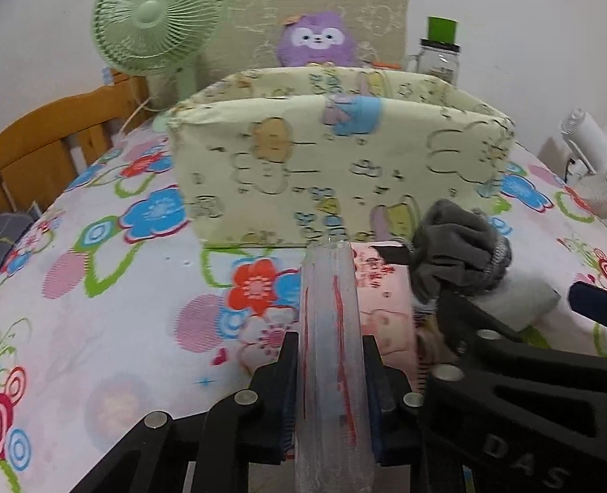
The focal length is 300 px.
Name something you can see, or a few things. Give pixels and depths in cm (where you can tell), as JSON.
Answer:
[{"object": "pink tissue pack", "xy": [384, 309], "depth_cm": 13.8}, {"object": "purple plush toy", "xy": [316, 40], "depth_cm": 42.2}, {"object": "yellow cartoon-print fabric box", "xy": [338, 168], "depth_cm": 15.0}, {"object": "green fan", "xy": [158, 28]}]

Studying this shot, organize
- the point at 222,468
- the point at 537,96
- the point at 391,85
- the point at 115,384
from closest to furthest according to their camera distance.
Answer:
the point at 222,468
the point at 115,384
the point at 391,85
the point at 537,96

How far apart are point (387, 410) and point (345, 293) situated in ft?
0.151

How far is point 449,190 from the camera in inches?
6.06

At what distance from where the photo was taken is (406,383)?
78 mm

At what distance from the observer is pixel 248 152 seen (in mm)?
146

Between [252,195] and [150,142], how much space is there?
35.7cm

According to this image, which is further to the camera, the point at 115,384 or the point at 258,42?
the point at 258,42

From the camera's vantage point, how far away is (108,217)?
247 mm

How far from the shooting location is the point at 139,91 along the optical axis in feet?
1.663

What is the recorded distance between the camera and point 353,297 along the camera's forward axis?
103 millimetres

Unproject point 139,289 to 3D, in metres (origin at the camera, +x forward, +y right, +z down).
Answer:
(0.175, -0.109, 0.027)

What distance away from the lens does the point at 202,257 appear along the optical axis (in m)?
0.193

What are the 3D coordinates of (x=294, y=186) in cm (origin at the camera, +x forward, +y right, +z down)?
(15.9, -0.5, -3.3)

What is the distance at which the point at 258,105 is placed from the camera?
0.130 m

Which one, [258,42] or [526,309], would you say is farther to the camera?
[258,42]

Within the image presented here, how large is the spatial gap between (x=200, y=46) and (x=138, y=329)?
40.5cm

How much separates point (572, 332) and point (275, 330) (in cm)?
18.7
